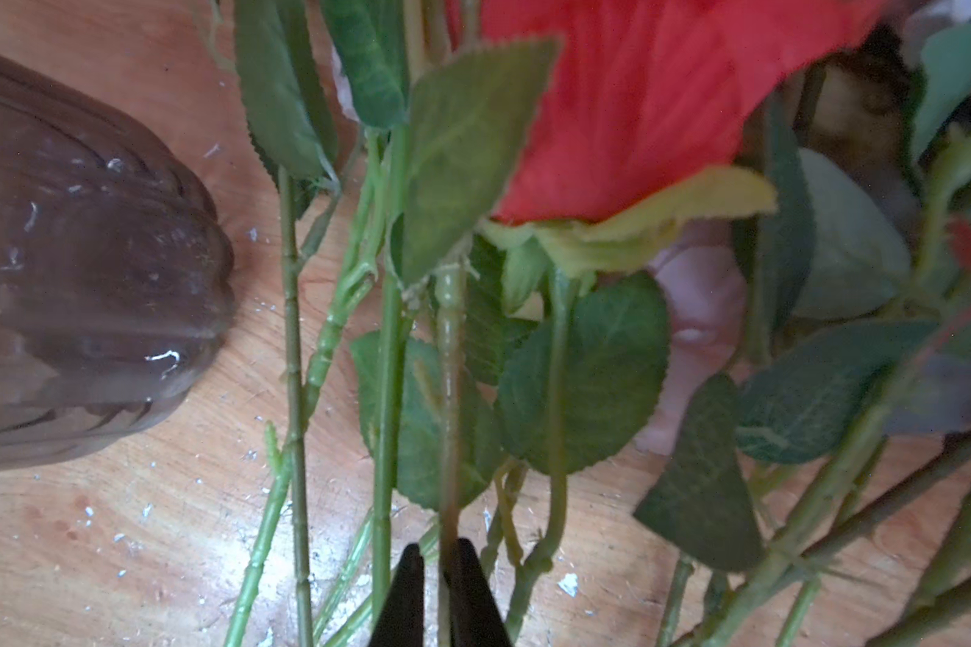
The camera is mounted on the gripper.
If y coordinates were measured upward from the bottom edge of the photo, which of the thin green stem located at x=888, y=643 or the brown vase located at x=51, y=253 would have the smaller y? Format: JSON -> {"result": "the thin green stem"}
If the thin green stem located at x=888, y=643's image x-coordinate (increasing rightward) were mistakenly reported using the brown vase located at x=51, y=253's, would the value be too large or too small? Format: JSON -> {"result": "too small"}
If you cut the photo vertically between the thin green stem located at x=888, y=643 and the brown vase located at x=51, y=253, would the brown vase located at x=51, y=253 be on the right-hand piece? Format: JSON -> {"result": "no"}
